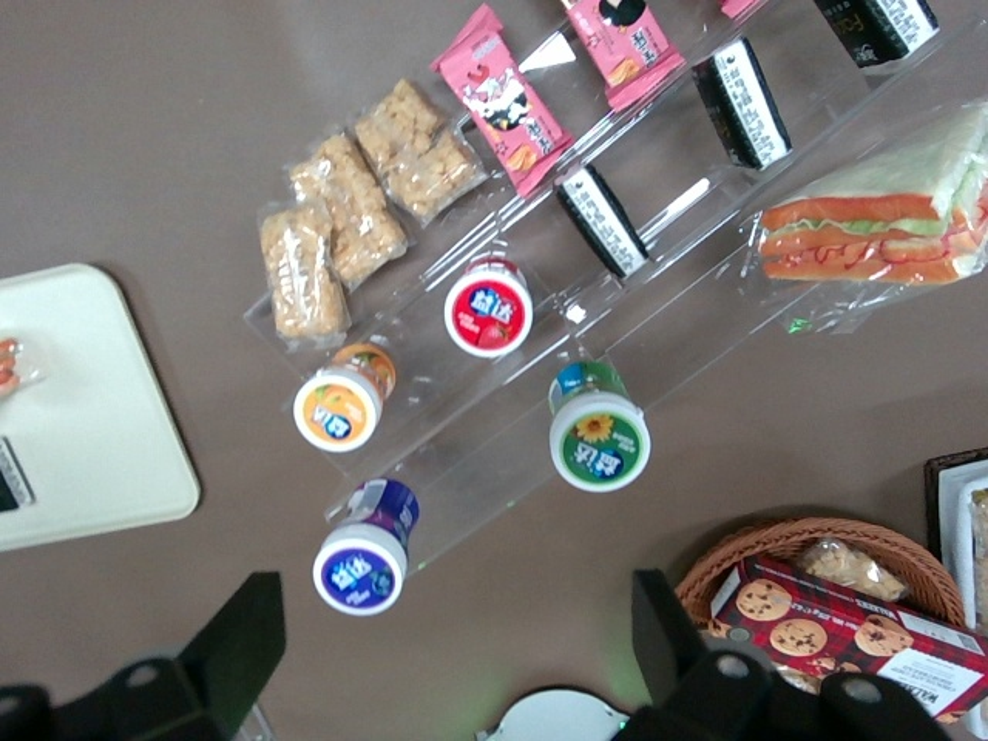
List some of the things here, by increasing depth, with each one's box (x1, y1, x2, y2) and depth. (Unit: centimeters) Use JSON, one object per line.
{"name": "wrapped sandwich", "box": [760, 103, 988, 286], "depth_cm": 27.1}
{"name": "small white-lidded jar", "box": [548, 361, 651, 492], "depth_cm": 32.7}
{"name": "white round object", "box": [550, 392, 651, 492], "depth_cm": 33.3}
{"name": "black wrapped snack bar", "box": [693, 37, 792, 170], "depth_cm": 35.0}
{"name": "white round object", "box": [312, 523, 408, 616], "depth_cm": 35.6}
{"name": "small white-lidded jar", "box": [312, 479, 420, 616], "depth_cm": 35.6}
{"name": "black wrapped snack bar", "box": [556, 165, 648, 278], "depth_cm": 37.7}
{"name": "white round object", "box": [293, 366, 383, 452], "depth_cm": 39.2}
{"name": "pink snack package", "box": [562, 0, 685, 111], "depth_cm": 41.7}
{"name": "pink snack package", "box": [432, 5, 573, 198], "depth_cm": 42.2}
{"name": "red cookie box", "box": [712, 557, 988, 721], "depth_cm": 52.7}
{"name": "brown wicker basket", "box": [676, 517, 965, 627], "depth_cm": 55.7}
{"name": "clear acrylic display stand", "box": [313, 0, 988, 574], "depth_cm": 58.1}
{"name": "white tray", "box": [0, 264, 199, 551], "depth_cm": 59.6}

